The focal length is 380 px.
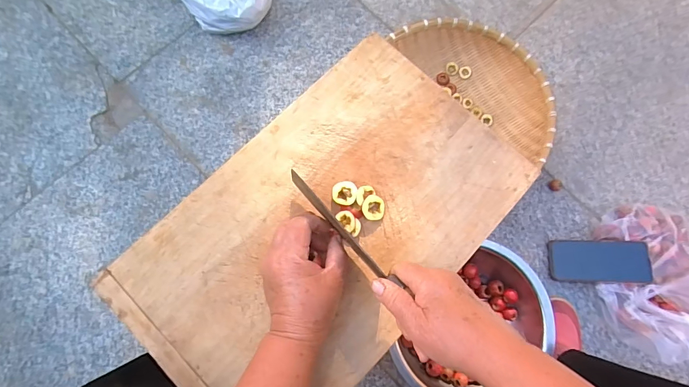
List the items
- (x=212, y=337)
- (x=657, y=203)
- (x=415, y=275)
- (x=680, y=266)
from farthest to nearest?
(x=657, y=203) → (x=680, y=266) → (x=212, y=337) → (x=415, y=275)

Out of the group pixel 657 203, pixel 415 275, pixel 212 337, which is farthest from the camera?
pixel 657 203

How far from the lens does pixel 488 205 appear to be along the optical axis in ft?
1.495

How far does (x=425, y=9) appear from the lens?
85.6 cm

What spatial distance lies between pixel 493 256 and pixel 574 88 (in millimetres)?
419

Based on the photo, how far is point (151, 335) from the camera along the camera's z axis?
418mm

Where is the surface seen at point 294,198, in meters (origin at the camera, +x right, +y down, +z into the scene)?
(-0.059, 0.006, 0.454)

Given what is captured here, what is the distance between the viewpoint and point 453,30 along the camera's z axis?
0.770m

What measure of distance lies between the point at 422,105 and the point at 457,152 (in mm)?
73

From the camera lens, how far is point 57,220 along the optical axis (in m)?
0.749

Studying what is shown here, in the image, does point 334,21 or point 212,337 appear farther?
point 334,21

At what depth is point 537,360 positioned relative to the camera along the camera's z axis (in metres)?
0.288

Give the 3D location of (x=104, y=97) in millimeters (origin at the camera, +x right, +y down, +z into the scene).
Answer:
(-509, -204, 808)

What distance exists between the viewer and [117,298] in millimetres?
424

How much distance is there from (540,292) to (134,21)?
39.29 inches

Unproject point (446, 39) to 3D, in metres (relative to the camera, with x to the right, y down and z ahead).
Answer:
(0.209, -0.315, 0.782)

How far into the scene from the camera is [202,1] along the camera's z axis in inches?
30.95

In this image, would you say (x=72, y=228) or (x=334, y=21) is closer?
(x=72, y=228)

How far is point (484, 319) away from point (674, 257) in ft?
2.064

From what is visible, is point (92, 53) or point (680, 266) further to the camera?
point (92, 53)

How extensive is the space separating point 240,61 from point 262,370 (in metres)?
0.677

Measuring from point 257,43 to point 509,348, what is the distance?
771 mm

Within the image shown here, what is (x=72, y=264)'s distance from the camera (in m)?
0.729
